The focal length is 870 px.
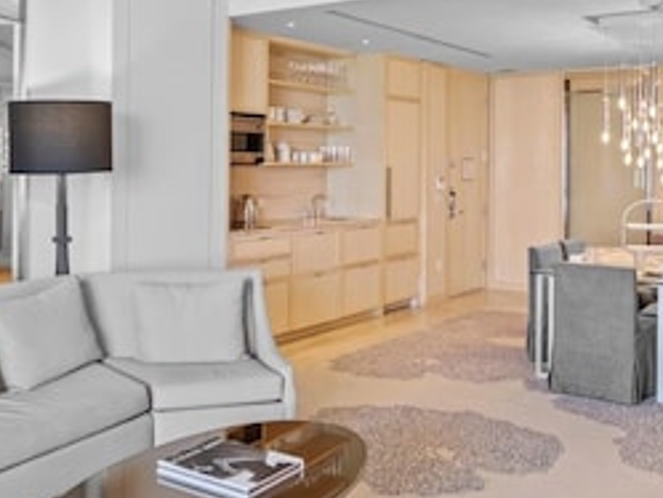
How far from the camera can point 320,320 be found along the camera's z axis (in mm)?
7082

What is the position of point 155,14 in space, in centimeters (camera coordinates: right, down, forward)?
(-108, -144, 517)

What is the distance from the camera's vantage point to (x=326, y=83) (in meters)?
7.59

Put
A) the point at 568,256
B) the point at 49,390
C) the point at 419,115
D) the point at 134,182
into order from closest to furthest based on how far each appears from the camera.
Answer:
the point at 49,390, the point at 134,182, the point at 568,256, the point at 419,115

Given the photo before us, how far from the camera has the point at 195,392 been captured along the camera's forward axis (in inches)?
154

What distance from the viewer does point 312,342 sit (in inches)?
268

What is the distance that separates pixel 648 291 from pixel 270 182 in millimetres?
3058

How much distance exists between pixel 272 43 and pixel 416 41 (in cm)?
118

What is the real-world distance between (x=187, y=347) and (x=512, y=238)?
5.95 m

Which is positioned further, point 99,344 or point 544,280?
point 544,280

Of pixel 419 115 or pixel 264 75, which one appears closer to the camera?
pixel 264 75

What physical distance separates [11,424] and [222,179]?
271 cm

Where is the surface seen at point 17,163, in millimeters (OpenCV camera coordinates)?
(-1557, -430, 4241)

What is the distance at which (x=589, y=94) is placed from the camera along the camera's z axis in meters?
9.14

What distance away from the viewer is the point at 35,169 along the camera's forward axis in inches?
166

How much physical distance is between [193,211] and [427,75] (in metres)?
3.59

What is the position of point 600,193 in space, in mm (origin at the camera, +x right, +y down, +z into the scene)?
(2844, -616, 9217)

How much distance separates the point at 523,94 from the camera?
9.39m

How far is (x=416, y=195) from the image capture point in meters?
8.23

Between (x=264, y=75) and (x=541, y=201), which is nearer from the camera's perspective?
(x=264, y=75)

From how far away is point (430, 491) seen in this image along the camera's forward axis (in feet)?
12.4

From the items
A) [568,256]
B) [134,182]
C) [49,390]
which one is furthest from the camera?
[568,256]

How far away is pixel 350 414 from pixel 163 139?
78.5 inches
